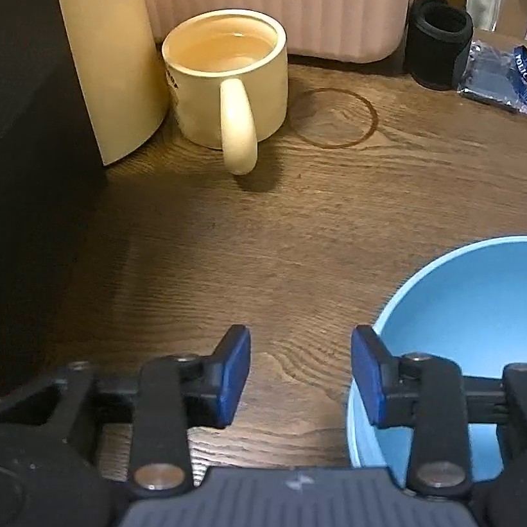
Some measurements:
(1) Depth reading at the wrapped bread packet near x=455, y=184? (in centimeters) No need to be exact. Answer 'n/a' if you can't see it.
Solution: n/a
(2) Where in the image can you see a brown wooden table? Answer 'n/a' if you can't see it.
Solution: x=432, y=189
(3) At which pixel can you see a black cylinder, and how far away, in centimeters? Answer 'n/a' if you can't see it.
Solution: x=439, y=41, 39cm
